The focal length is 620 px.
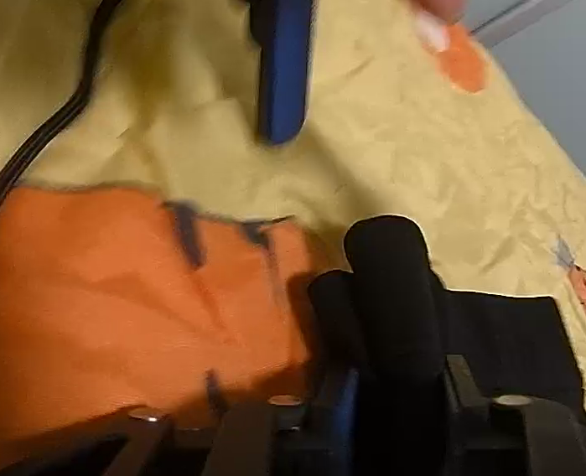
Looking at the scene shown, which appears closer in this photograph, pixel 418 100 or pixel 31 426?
pixel 31 426

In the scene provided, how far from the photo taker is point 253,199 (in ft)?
0.580

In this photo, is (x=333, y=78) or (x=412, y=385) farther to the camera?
(x=333, y=78)

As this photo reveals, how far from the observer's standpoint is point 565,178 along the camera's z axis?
0.563 metres

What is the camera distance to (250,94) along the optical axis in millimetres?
196

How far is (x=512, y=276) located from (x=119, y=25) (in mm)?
239

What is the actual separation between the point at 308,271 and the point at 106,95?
0.248 ft

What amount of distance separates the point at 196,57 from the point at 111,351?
0.098 metres

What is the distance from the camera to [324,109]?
23.0cm

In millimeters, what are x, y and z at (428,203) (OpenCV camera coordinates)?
(59, -15, 270)

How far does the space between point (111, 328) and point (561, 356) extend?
19.2cm

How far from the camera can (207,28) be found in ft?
0.632

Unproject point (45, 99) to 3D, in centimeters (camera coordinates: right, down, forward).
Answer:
(-5.7, -3.1, 13.3)

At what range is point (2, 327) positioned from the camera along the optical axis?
0.341 feet

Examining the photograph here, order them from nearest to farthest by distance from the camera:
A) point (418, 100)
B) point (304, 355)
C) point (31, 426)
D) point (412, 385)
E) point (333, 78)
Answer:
point (31, 426), point (412, 385), point (304, 355), point (333, 78), point (418, 100)

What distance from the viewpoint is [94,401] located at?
0.112m

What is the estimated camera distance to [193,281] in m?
0.147

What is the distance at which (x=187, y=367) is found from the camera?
5.29 inches

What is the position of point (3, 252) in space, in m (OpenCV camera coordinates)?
(-0.055, 0.003, 0.110)

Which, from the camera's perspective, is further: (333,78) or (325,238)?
(333,78)

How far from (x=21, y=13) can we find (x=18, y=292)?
0.069m

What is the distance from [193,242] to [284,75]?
0.054 metres

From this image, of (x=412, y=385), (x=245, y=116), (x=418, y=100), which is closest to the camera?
(x=412, y=385)
